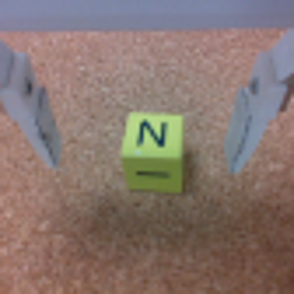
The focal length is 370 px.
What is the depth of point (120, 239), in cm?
21.6
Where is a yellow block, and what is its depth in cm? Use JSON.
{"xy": [152, 155], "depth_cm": 20.8}
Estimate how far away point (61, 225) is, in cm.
22.5
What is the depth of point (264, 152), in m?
0.249
